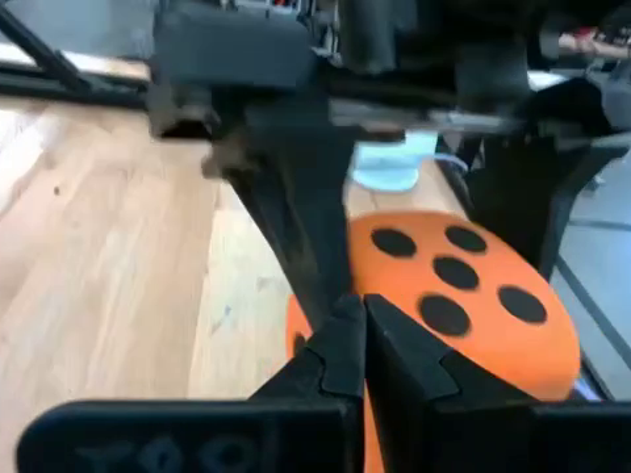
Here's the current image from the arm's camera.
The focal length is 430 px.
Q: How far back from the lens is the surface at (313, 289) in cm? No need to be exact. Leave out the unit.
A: 12
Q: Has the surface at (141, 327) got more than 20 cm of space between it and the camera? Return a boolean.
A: true
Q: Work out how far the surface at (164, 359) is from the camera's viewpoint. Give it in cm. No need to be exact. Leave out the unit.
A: 31
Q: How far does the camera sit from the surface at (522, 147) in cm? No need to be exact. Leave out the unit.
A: 17
